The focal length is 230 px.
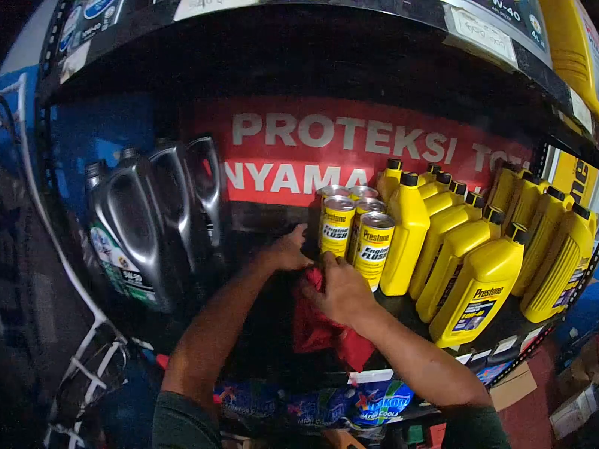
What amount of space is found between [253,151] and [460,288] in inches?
21.04

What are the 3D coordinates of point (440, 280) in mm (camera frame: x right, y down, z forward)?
(237, 97, 329)

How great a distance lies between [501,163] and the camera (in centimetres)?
46.3

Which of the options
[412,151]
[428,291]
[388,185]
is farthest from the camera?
[412,151]

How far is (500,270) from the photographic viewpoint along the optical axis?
225 millimetres

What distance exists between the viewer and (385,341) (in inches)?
11.25

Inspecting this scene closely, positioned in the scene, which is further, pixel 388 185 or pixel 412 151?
pixel 412 151

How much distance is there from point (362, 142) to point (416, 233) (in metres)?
0.285

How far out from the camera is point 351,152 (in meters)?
0.548

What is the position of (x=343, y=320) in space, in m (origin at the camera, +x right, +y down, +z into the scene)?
(0.065, 0.147, 0.324)

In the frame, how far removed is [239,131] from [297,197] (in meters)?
0.229

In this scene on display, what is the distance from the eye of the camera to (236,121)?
525 millimetres

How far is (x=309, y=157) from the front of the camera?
0.556 m

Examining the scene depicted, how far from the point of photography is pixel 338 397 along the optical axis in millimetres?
431

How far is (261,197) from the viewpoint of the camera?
611mm

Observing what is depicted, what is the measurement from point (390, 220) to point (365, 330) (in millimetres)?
205

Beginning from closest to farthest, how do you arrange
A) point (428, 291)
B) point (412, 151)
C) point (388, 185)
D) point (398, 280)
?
point (428, 291), point (398, 280), point (388, 185), point (412, 151)

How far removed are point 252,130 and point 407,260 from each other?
0.459 meters

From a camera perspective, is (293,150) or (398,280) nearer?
(398,280)

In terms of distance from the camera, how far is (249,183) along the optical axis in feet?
1.951

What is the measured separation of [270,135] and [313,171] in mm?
144

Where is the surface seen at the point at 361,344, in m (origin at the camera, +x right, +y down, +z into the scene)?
(0.095, 0.191, 0.322)

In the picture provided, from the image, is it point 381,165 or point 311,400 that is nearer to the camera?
point 311,400
